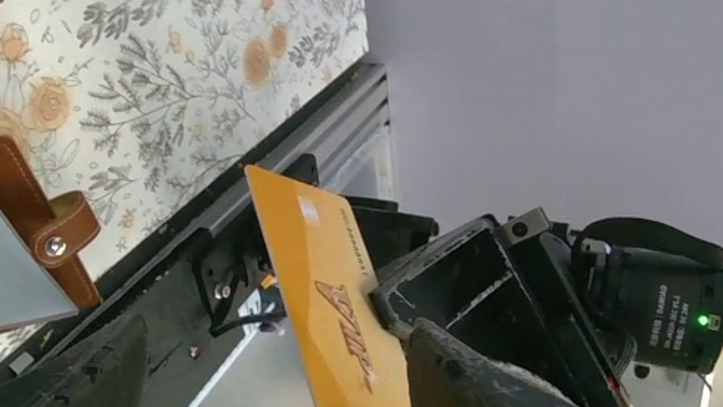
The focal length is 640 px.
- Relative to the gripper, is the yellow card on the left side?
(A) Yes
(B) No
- B
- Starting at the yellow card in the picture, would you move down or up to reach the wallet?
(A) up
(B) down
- A
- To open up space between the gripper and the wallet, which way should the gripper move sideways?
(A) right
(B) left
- A
